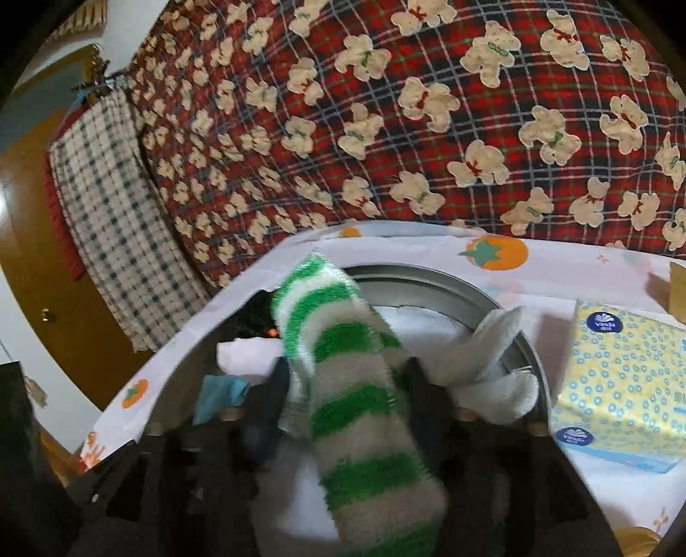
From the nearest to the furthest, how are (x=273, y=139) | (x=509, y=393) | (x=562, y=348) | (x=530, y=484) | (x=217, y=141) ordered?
(x=530, y=484) → (x=509, y=393) → (x=562, y=348) → (x=273, y=139) → (x=217, y=141)

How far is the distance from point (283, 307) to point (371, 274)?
0.322 ft

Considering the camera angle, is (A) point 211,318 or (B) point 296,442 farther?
(A) point 211,318

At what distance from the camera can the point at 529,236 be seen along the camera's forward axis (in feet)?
0.964

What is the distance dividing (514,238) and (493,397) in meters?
0.292

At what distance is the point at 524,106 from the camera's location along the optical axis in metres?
0.179

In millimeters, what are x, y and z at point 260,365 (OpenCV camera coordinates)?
(-61, 51, 178)

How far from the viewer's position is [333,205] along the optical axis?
0.449 metres

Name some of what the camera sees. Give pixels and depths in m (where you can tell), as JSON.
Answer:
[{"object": "yellow tissue pack", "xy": [622, 386]}, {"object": "fluffy green-and-white striped sock", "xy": [343, 369], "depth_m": 0.104}, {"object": "white sock", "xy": [493, 356], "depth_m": 0.119}, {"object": "tray", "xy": [429, 279], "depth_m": 0.192}]

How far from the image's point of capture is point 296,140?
365 mm

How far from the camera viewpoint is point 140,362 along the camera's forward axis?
0.812m

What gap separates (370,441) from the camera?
0.078 meters

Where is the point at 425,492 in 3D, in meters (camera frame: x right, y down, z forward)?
(0.025, 0.061, 0.062)

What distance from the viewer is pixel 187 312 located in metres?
0.865

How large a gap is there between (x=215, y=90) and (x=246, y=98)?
10.4cm

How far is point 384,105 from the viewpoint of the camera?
264 mm

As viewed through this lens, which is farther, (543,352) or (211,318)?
(211,318)

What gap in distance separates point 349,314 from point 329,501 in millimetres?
81
